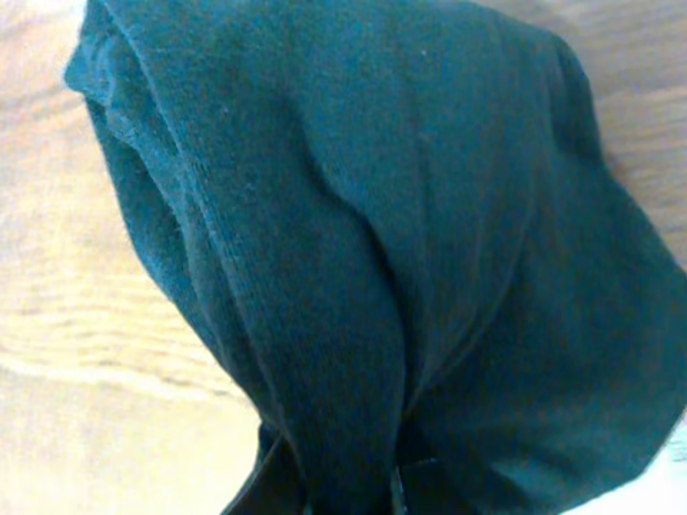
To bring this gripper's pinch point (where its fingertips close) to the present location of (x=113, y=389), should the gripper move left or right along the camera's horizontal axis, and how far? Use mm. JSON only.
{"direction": "left", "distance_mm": 151}

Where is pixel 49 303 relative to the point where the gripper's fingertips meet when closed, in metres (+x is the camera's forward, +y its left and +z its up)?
(0.247, 0.216, 0.000)

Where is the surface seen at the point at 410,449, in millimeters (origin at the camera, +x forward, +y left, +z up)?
(69, -10, -29)

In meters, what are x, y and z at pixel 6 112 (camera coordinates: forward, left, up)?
(0.390, 0.281, 0.121)

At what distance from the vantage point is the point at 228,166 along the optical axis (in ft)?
0.274

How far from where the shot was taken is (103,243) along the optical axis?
0.320 metres

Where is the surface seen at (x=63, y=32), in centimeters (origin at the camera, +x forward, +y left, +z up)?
(36.0, 21.5, 17.4)

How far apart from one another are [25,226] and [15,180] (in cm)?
4.3

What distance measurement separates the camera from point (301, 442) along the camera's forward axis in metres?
0.071

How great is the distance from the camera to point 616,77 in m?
0.184

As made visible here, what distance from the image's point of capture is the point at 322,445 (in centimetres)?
7.6

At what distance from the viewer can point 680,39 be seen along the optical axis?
0.174 m

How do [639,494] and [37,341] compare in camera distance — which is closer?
[639,494]

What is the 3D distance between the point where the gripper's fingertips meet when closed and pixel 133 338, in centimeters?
24.5

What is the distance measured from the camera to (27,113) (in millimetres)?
375

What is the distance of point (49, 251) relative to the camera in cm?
34.8

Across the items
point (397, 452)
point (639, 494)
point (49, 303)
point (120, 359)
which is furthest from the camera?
point (49, 303)

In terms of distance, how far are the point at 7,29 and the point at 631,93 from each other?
1.550 feet

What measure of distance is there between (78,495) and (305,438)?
0.324 metres

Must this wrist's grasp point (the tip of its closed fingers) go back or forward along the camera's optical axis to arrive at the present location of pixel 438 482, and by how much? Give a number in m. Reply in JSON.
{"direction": "back", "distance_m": 0.035}

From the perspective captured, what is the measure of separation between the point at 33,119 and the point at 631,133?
1.349 feet

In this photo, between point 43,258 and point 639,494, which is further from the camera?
point 43,258

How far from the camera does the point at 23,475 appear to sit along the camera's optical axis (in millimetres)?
342

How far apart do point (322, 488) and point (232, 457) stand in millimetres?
204

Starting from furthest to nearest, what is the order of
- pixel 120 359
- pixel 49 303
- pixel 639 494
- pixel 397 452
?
1. pixel 49 303
2. pixel 120 359
3. pixel 639 494
4. pixel 397 452

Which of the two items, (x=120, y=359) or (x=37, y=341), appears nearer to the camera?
(x=120, y=359)

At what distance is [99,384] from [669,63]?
357 millimetres
